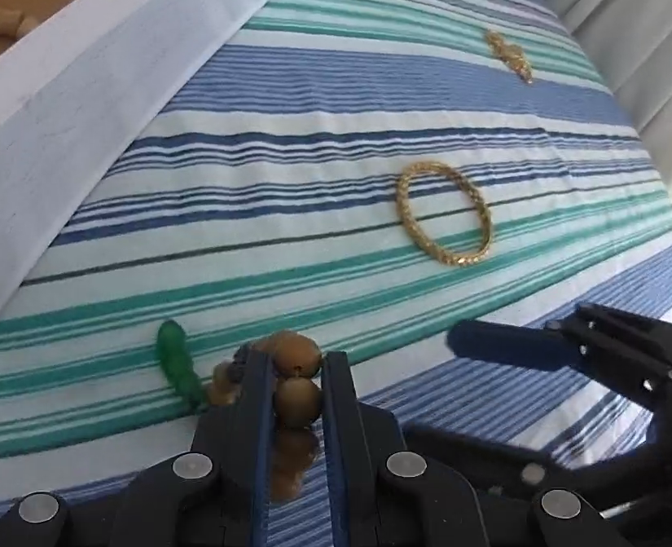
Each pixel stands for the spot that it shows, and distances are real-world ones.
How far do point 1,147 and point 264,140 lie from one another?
16.3cm

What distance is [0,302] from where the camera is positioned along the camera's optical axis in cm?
14.7

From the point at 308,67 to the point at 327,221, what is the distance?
0.350 feet

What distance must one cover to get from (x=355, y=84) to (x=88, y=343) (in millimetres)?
222

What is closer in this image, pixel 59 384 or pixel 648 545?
pixel 648 545

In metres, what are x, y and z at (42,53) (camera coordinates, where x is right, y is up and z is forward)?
(-0.066, 0.049, 0.092)

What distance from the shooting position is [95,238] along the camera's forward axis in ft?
0.596

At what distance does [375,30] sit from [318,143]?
0.446 feet

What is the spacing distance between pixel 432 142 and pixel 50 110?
0.250 m

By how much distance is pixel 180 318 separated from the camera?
188mm

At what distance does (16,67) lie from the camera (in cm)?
8.7

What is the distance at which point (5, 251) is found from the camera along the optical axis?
12.7 centimetres

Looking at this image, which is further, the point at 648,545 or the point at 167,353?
the point at 167,353

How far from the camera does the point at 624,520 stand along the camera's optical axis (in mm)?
115

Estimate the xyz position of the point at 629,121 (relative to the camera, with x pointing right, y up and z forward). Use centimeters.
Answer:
(38.7, 19.0, 55.6)

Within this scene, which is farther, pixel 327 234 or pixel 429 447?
pixel 327 234

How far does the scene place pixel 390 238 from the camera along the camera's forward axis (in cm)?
26.1

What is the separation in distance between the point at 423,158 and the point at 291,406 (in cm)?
22.6

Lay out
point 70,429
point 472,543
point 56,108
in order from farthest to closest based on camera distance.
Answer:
point 70,429 → point 56,108 → point 472,543

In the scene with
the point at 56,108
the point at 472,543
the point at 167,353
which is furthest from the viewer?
the point at 167,353

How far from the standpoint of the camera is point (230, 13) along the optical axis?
21.9 cm

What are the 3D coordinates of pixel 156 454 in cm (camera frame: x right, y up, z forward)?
(-6.2, -6.5, 16.3)

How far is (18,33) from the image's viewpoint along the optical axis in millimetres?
181
